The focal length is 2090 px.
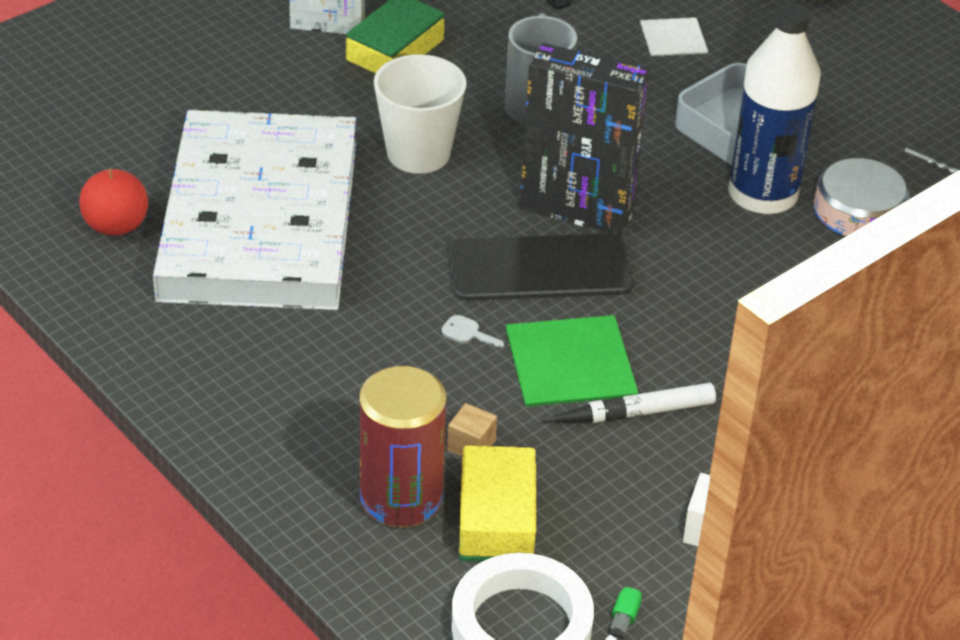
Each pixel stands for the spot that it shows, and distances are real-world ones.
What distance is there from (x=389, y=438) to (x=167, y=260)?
35.1 cm

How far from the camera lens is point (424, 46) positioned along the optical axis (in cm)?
211.1

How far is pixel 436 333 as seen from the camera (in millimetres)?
1825

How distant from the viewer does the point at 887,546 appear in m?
1.229

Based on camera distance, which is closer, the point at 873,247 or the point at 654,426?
the point at 873,247

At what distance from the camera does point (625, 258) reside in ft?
6.213

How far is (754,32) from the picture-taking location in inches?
85.47

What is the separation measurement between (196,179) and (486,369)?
13.32 inches

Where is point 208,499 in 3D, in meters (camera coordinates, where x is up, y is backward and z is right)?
(-0.144, -1.676, -0.218)

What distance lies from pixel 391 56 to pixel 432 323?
1.161ft

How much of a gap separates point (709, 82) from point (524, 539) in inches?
24.73

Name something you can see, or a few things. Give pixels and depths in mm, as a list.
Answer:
- phone [539,267]: 1881 mm
- tile [673,36]: 2157 mm

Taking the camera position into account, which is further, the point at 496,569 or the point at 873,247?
the point at 496,569

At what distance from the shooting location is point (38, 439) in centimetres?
256.6

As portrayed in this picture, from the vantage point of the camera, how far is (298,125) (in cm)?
198.0

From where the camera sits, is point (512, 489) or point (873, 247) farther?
point (512, 489)

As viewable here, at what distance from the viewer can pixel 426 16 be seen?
6.928 ft

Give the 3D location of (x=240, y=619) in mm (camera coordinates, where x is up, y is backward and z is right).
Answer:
(-340, -2376, -272)
